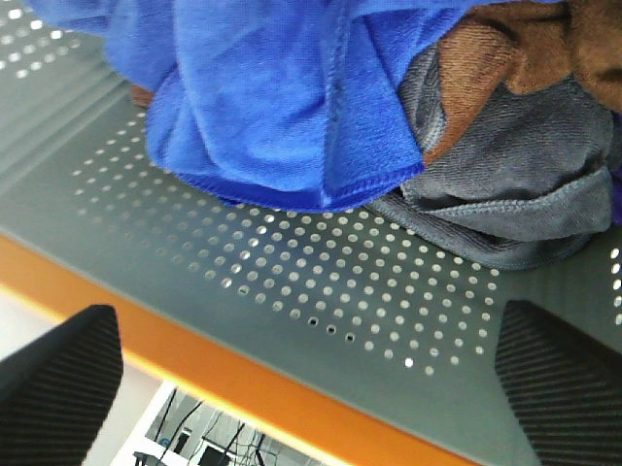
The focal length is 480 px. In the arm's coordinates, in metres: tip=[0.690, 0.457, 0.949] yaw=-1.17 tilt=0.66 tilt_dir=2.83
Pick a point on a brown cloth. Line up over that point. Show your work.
Brown cloth: at (525, 49)
Going straight down, the gripper lands at: (466, 49)
Gap right in the image ≈ 0.024 m
Gap up in the image ≈ 0.005 m
Image right, in the arm's axes = (cos(yaw), sin(yaw)) = (cos(-1.17), sin(-1.17)) = (0.390, -0.921)
Image up, in the arm's axes = (-sin(yaw), cos(yaw)) = (0.921, 0.390)
Move = gap right × image right + gap up × image up = 0.024 × (0.390, -0.921) + 0.005 × (0.921, 0.390) = (0.014, -0.020) m
Target = tip + move = (0.690, 0.457) + (0.014, -0.020) = (0.704, 0.437) m
Distance to move = √(0.014² + (-0.020)²) = 0.024 m
Already lined up (within 0.02 m)? 0.024 ≥ 0.02, so no
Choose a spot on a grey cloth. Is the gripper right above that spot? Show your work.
Grey cloth: at (515, 194)
Going straight down, the gripper lands at: (466, 49)
Gap right in the image ≈ 0.044 m
Gap up in the image ≈ -0.053 m
Image right, in the arm's axes = (cos(yaw), sin(yaw)) = (cos(-1.17), sin(-1.17)) = (0.390, -0.921)
Image up, in the arm's axes = (-sin(yaw), cos(yaw)) = (0.921, 0.390)
Move = gap right × image right + gap up × image up = 0.044 × (0.390, -0.921) + (-0.053) × (0.921, 0.390) = (-0.032, -0.061) m
Target = tip + move = (0.690, 0.457) + (-0.032, -0.061) = (0.658, 0.396) m
Distance to move = √((-0.032)² + (-0.061)²) = 0.069 m
Lined up (within 0.02 m)? 0.069 ≥ 0.02, so no
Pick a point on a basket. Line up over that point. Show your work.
Basket: at (321, 282)
Going straight down, the gripper lands at: (466, 49)
Gap right in the image ≈ -0.031 m
Gap up in the image ≈ -0.112 m
Image right, in the arm's axes = (cos(yaw), sin(yaw)) = (cos(-1.17), sin(-1.17)) = (0.390, -0.921)
Image up, in the arm's axes = (-sin(yaw), cos(yaw)) = (0.921, 0.390)
Move = gap right × image right + gap up × image up = -0.031 × (0.390, -0.921) + (-0.112) × (0.921, 0.390) = (-0.115, -0.015) m
Target = tip + move = (0.690, 0.457) + (-0.115, -0.015) = (0.575, 0.442) m
Distance to move = √((-0.115)² + (-0.015)²) = 0.116 m
Already lined up (within 0.02 m)? 0.116 ≥ 0.02, so no
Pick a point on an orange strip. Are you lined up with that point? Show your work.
Orange strip: at (224, 364)
Going straight down, the gripper lands at: (466, 49)
Gap right in the image ≈ -0.052 m
Gap up in the image ≈ -0.109 m
Image right, in the arm's axes = (cos(yaw), sin(yaw)) = (cos(-1.17), sin(-1.17)) = (0.390, -0.921)
Image up, in the arm's axes = (-sin(yaw), cos(yaw)) = (0.921, 0.390)
Move = gap right × image right + gap up × image up = -0.052 × (0.390, -0.921) + (-0.109) × (0.921, 0.390) = (-0.121, 0.005) m
Target = tip + move = (0.690, 0.457) + (-0.121, 0.005) = (0.569, 0.462) m
Distance to move = √((-0.121)² + 0.005²) = 0.121 m
Lined up (within 0.02 m)? 0.121 ≥ 0.02, so no
